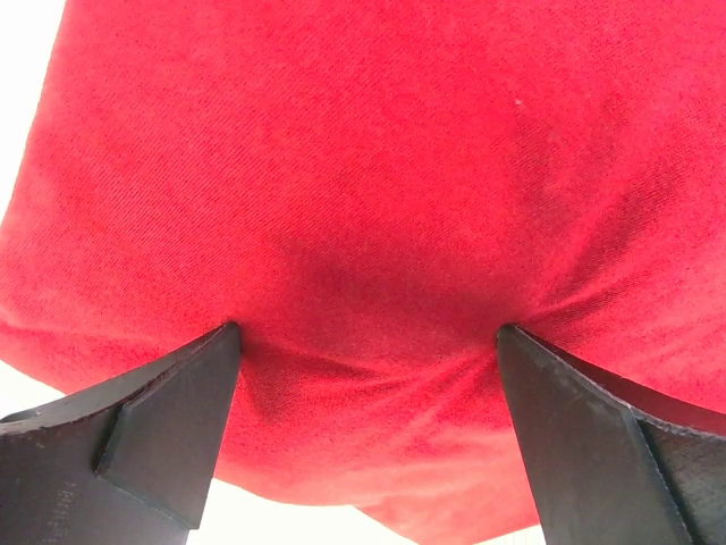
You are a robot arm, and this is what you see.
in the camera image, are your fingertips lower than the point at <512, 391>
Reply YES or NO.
NO

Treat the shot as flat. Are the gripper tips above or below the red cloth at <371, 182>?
below

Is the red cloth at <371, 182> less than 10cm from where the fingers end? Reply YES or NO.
YES

